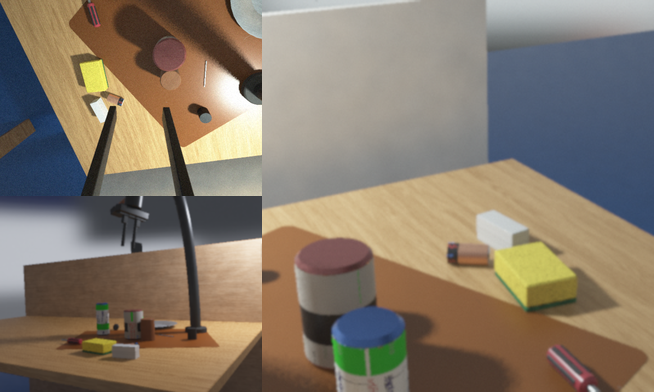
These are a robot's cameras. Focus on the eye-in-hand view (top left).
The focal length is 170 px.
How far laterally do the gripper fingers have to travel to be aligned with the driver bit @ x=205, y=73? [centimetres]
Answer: From here, 18.3 centimetres to the right.
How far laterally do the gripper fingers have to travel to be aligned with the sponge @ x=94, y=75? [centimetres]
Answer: From here, 13.7 centimetres to the left.
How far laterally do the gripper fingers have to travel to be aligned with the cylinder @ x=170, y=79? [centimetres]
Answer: From here, 7.5 centimetres to the right.
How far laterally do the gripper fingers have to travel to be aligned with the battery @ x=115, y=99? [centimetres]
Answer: From here, 7.8 centimetres to the left.
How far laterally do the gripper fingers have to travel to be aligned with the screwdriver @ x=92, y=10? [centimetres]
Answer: From here, 13.0 centimetres to the left.
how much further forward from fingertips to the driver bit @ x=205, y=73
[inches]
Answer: Looks like 12.3 inches.
